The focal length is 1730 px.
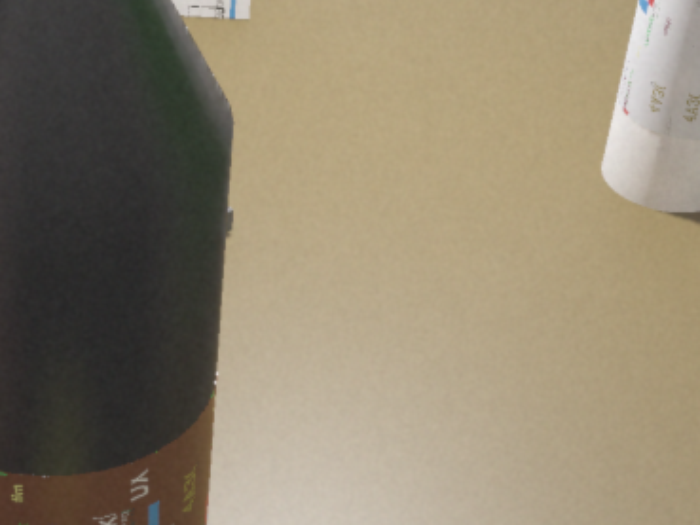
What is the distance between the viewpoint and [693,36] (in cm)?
77.4

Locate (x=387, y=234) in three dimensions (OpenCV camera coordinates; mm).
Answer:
(17, -13, 791)

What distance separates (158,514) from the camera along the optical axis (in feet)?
1.470

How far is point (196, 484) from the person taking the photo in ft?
1.511

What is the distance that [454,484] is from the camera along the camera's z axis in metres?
0.662

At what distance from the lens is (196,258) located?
40.9 centimetres

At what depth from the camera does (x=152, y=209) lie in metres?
0.386

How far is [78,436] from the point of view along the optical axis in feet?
1.366

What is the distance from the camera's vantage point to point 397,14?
96.1 cm

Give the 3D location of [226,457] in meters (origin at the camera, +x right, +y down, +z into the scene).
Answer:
(-0.047, 0.075, 0.660)
